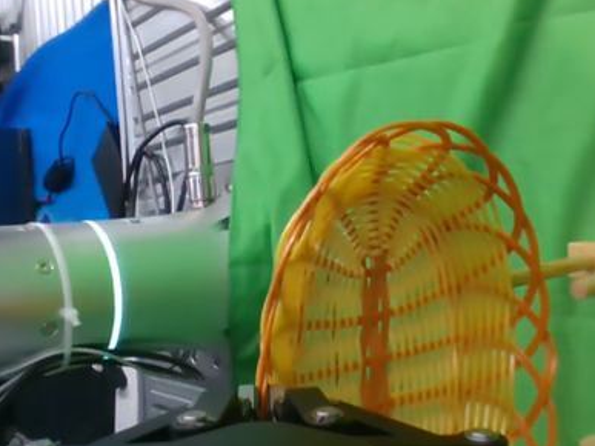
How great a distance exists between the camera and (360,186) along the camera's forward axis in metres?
0.24

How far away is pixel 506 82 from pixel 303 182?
203 millimetres

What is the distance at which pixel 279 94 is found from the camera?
62.8 cm

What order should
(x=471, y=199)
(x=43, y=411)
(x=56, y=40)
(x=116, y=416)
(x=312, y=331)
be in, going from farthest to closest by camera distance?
1. (x=43, y=411)
2. (x=56, y=40)
3. (x=116, y=416)
4. (x=471, y=199)
5. (x=312, y=331)

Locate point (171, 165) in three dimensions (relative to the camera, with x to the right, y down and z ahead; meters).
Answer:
(-0.149, -0.068, 0.813)

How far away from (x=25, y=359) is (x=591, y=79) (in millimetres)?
445

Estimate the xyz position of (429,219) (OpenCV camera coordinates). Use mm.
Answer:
(47, -1, 250)

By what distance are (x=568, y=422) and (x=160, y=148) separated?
55.6 cm

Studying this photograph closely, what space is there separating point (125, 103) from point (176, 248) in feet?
1.21

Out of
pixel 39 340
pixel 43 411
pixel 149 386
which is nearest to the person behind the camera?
pixel 39 340

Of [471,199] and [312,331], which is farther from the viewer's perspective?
[471,199]

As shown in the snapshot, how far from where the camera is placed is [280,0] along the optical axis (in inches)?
25.05

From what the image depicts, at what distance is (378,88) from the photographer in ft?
1.79

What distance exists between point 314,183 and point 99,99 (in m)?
0.63

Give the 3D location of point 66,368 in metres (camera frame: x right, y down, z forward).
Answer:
(-0.189, 0.119, 0.566)

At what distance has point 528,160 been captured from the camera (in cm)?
45.1

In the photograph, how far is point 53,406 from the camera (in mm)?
1333

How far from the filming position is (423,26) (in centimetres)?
51.0

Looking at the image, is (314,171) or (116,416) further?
(116,416)

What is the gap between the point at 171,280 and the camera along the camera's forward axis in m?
0.60

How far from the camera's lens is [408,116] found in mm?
527

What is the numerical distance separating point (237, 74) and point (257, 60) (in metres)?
0.04
